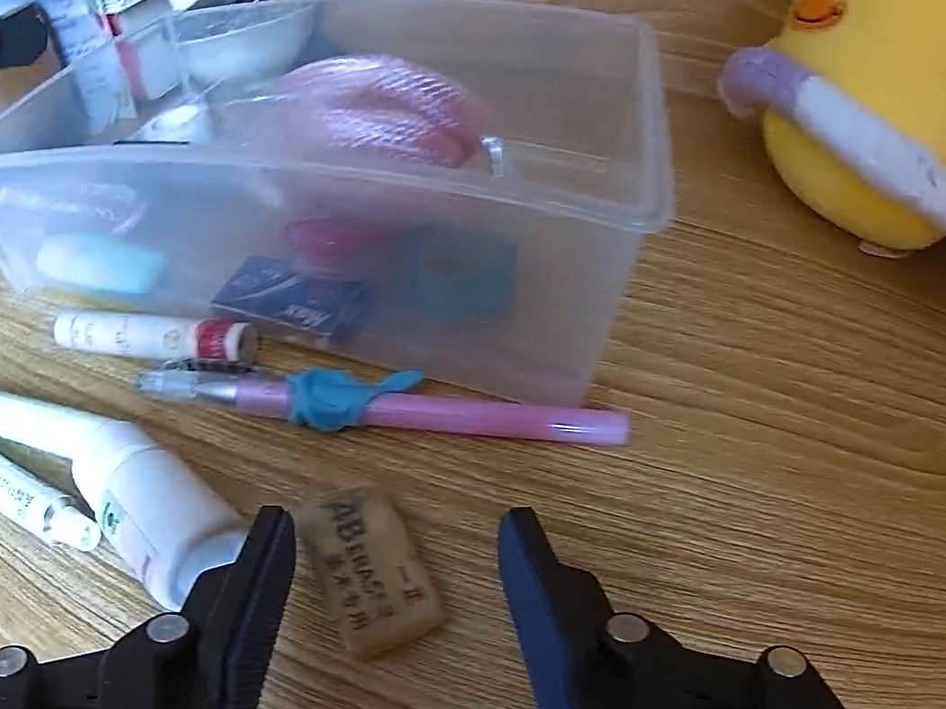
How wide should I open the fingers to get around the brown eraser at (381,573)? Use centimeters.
Something like 2.4 centimeters.
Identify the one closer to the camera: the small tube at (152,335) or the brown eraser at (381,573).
The brown eraser, it seems.
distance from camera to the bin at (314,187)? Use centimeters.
Depth: 11.8 centimeters.
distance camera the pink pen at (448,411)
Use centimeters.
About 15.0 centimeters from the camera.
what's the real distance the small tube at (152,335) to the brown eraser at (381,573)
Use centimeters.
Estimated: 11.1 centimeters.
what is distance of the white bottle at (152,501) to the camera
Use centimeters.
The white bottle at (152,501) sits about 11.6 centimeters away.
